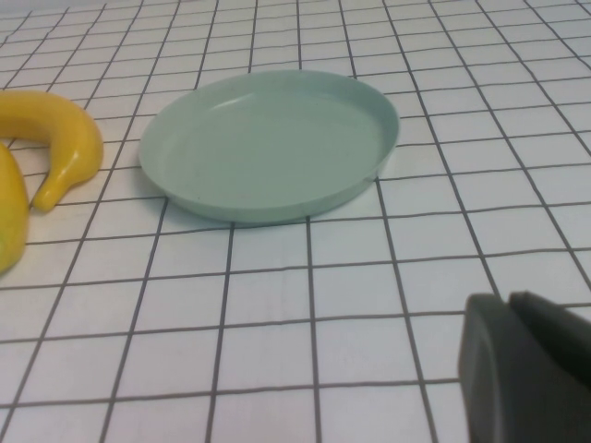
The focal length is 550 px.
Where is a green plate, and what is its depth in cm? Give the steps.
Position in the image: (280, 145)
Edges: (139, 153), (396, 140)
Span in pixels = sqrt((396 - 139)**2 + (153 - 140)**2) = 257 px
Real span ~ 18.2 cm
Depth = focal length * real span / span in pixels = 550 * 18.2 / 257 = 38.9 cm
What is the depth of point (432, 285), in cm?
30.2
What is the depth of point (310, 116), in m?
0.444
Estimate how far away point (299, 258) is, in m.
0.323
